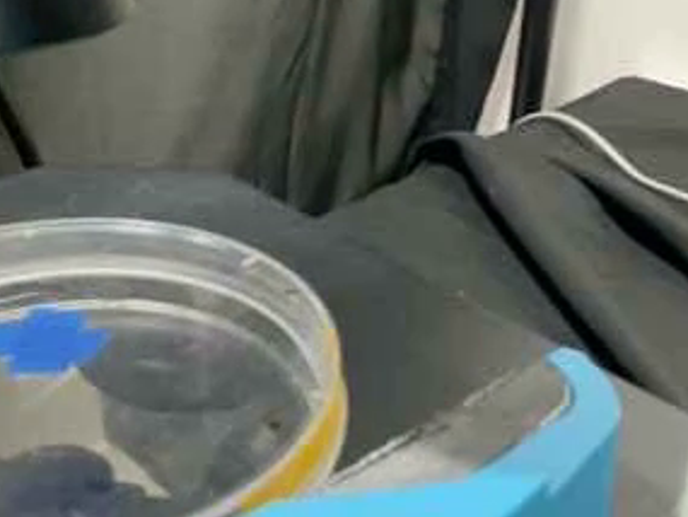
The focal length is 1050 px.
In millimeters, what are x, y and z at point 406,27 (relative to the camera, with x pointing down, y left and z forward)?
(-212, -58, 959)

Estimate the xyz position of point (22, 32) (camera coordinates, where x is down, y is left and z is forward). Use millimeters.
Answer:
(-31, 43, 150)

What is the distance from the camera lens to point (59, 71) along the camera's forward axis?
0.830 meters

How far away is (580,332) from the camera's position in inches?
20.90

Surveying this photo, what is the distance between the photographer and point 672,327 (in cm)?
50.8

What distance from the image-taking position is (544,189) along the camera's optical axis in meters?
0.638

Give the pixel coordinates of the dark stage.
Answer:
(418,339)

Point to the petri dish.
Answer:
(35, 399)

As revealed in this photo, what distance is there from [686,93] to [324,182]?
356 mm

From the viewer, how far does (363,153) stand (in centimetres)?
100.7

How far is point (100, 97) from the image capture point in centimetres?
85.0

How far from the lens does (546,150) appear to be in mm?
685

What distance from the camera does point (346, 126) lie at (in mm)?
981
